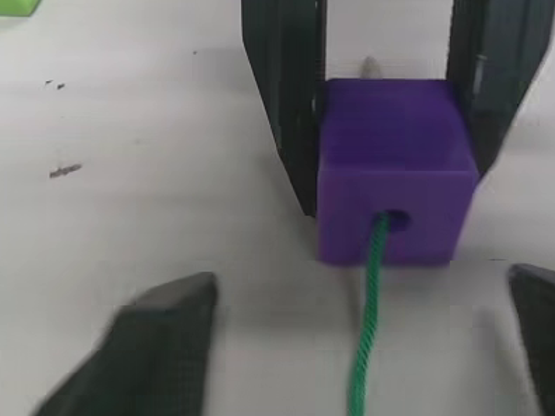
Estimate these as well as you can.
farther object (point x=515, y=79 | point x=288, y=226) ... point x=288, y=226
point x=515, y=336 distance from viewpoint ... 0.11 m
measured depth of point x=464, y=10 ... 0.11 m
